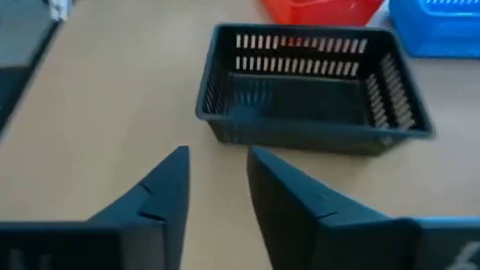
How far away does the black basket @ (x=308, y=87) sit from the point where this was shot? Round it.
29 cm
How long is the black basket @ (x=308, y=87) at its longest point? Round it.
16 cm
